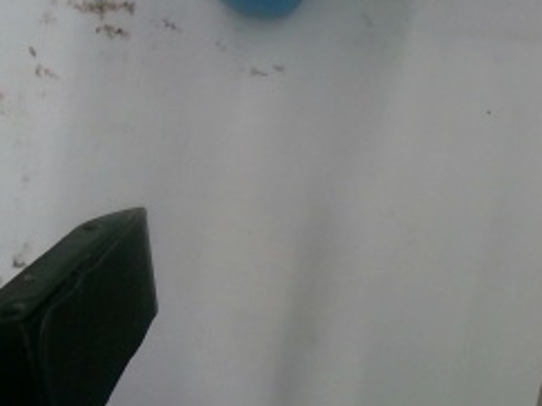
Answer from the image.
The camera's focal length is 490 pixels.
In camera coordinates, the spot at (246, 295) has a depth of 0.232 metres.
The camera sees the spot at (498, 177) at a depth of 0.218 metres.
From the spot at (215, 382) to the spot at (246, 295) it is 0.046 metres.
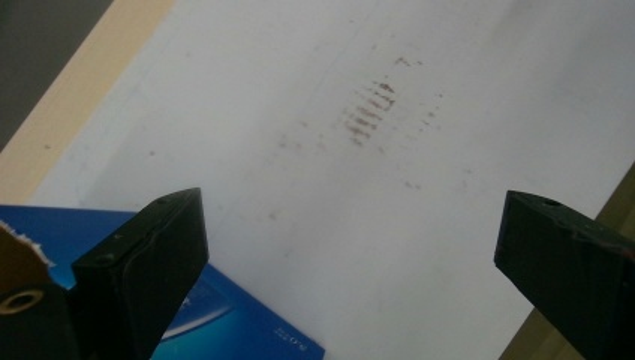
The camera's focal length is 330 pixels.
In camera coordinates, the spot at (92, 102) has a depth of 0.381 metres.
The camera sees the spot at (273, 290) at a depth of 0.335 metres.
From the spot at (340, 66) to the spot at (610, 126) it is 0.273 metres.
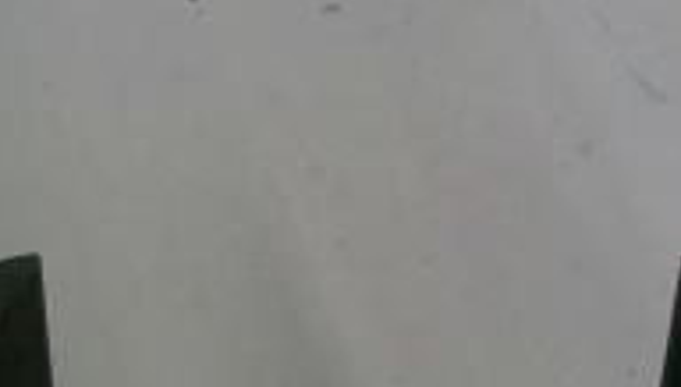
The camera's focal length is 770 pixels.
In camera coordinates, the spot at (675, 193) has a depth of 0.230 metres.
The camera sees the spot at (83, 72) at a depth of 0.223 metres.
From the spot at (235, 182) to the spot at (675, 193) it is 0.127 metres.
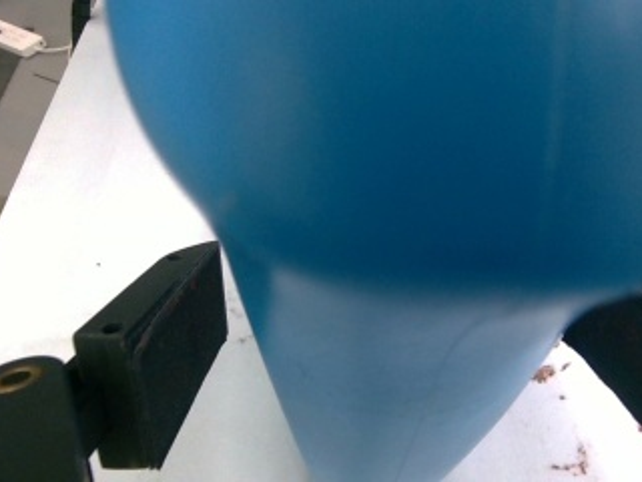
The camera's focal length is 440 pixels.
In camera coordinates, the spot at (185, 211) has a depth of 0.223 metres.
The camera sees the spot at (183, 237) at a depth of 0.214 metres.
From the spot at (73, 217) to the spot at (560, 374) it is 0.234 metres.
